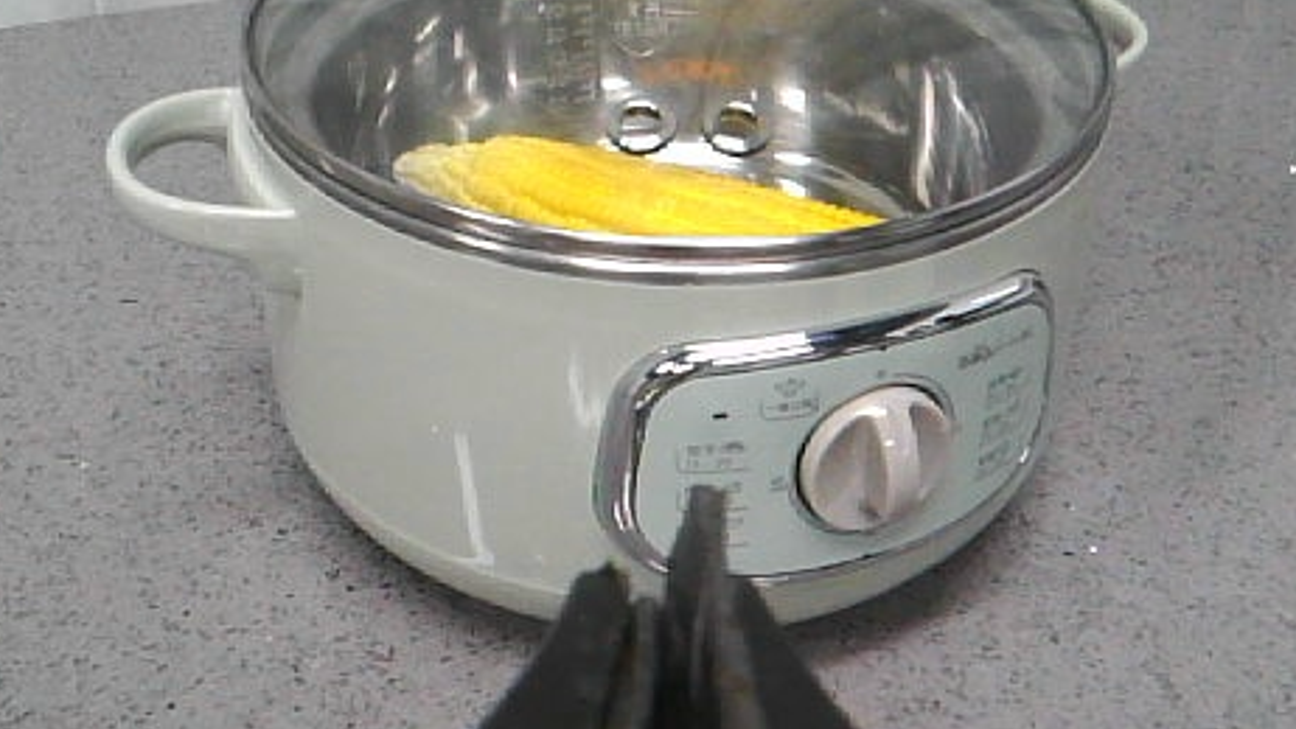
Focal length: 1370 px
Reading the objects left to right like words in a sentence, does the yellow corn come before or after the round knob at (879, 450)? Before.
For someone opposite the camera, to bring the round knob closer to the lid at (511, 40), should I say move it to your right or left? Right.
